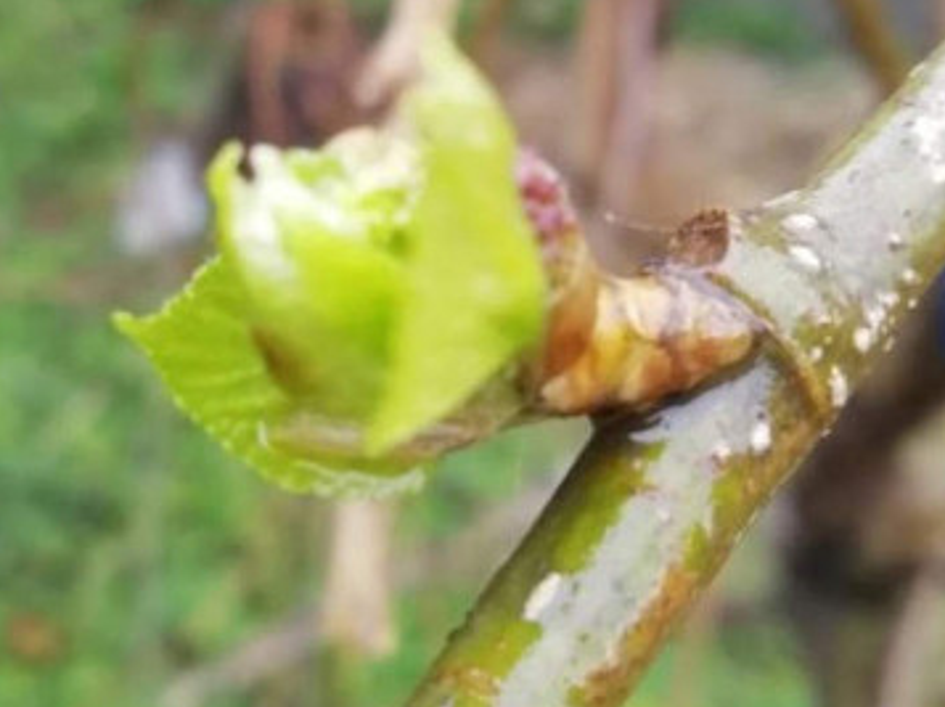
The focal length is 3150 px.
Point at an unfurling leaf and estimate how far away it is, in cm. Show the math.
Position in the image: (361, 295)
Edge pixels: (239, 454), (504, 115)
Size in pixels = √((504 - 239)² + (454 - 115)²) = 430 px
True size ≈ 2.3 cm
Distance = focal length · true size / size in pixels = 3150 · 2.3 / 430 = 16.8 cm
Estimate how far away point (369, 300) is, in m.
0.169
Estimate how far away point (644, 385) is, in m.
0.176
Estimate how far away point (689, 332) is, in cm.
17.8
